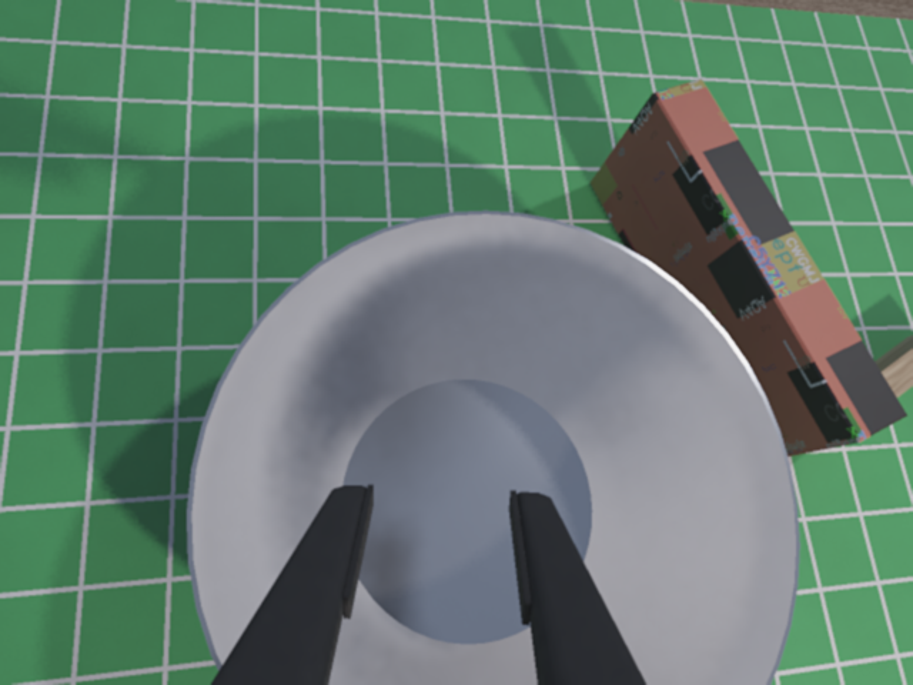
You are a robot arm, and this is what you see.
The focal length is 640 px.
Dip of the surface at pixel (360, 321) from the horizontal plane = 60 deg
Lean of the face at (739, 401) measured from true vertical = 12 deg
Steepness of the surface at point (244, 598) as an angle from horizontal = 65 deg
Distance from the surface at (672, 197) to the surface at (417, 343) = 11.0 cm
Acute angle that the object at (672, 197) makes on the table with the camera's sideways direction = 65 deg
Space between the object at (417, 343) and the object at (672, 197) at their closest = 2.7 cm
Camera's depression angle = 70 deg
